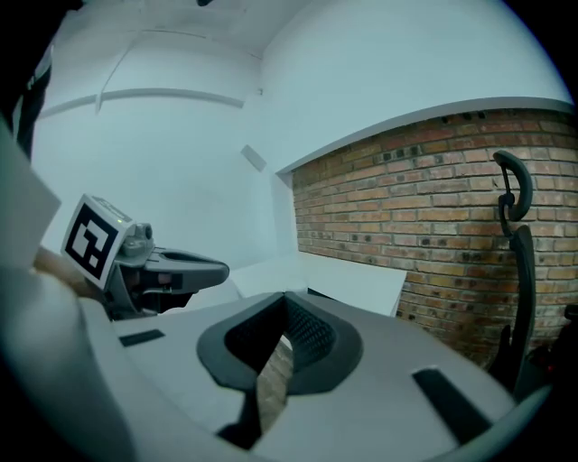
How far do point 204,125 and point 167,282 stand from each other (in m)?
1.176

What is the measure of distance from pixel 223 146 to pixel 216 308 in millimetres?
1149

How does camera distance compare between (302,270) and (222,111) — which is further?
(222,111)

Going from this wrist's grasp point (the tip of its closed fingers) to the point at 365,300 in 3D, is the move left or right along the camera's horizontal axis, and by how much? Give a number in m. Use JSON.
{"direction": "right", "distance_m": 0.270}

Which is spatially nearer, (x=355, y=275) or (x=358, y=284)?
(x=358, y=284)

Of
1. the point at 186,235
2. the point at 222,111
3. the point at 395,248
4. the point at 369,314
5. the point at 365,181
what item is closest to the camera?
the point at 369,314

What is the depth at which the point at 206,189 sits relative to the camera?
2.731 ft

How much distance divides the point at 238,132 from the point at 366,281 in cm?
133.8

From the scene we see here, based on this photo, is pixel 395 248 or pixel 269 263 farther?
pixel 269 263

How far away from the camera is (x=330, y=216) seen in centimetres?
85.0

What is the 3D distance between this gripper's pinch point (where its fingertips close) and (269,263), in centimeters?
83.3

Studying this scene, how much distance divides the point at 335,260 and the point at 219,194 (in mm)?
901

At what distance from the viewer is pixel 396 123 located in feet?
1.294

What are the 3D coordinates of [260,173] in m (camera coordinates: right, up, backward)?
(-0.229, 0.456, -1.069)

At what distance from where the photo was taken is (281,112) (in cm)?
83.4

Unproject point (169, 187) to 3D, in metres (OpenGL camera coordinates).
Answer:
(-0.750, 0.263, -0.680)

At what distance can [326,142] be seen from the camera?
2.060 feet

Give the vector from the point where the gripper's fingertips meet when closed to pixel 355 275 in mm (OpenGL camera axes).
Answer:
(324, -169, -483)

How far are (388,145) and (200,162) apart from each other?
1132 millimetres

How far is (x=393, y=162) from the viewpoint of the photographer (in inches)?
20.33

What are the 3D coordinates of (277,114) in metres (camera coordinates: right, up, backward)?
(-0.082, 0.886, -0.869)

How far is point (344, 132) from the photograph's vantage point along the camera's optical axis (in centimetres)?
54.1

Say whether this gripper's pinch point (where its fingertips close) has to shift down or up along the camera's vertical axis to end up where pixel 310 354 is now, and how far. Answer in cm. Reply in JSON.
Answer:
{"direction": "down", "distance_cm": 2.8}

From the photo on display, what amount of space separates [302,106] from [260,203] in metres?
0.759

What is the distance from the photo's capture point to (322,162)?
836 mm

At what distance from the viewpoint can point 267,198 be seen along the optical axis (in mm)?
1031

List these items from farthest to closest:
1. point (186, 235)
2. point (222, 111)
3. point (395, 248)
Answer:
point (222, 111)
point (186, 235)
point (395, 248)
